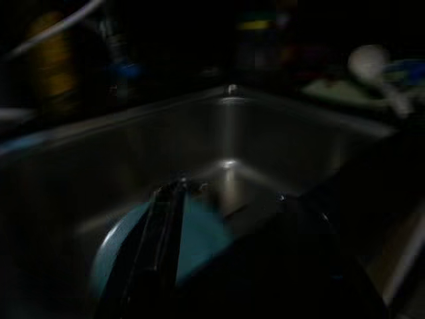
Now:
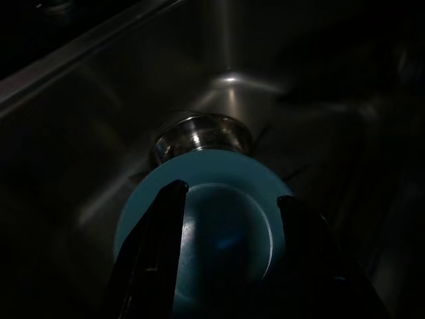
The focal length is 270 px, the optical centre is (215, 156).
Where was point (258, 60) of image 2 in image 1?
[252, 155]
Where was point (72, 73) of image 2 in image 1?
[113, 132]
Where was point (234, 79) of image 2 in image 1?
[233, 165]
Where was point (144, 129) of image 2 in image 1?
[151, 181]
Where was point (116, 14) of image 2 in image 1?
[154, 104]
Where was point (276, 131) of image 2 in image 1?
[251, 211]
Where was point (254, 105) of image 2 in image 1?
[242, 187]
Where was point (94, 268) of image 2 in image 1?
[73, 264]
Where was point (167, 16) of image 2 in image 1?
[188, 112]
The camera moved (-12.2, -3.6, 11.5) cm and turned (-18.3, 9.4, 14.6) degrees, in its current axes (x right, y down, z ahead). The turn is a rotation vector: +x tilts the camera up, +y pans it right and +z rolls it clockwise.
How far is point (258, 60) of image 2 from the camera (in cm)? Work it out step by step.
In image 1: (252, 155)
Lens distortion: small
With the camera's turn undone = (252, 155) rotated by (18.3, -9.4, -14.6) degrees = (195, 63)
Disparity in x = 195 - 258 = -63 px
Pixels from centre = 195 - 215 = -20 px
Depth = (focal length * move right - pixels from centre * move ahead) / disparity = (270 * (-12.2) - (-20) * 11.5) / (-63) = (-3294 - (-230)) / (-63) = -3064 / (-63) = 48.6 cm
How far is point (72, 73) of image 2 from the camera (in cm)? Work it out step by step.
In image 1: (113, 132)
Lens distortion: small
With the camera's turn undone = (113, 132) rotated by (18.3, -9.4, -14.6) degrees = (34, 72)
Disparity in x = 34 - 72 = -38 px
Pixels from centre = 34 - 215 = -181 px
Depth = (focal length * move right - pixels from centre * move ahead) / disparity = (270 * (-12.2) - (-181) * 11.5) / (-38) = (-3294 - (-2081.5)) / (-38) = -1212.5 / (-38) = 31.9 cm
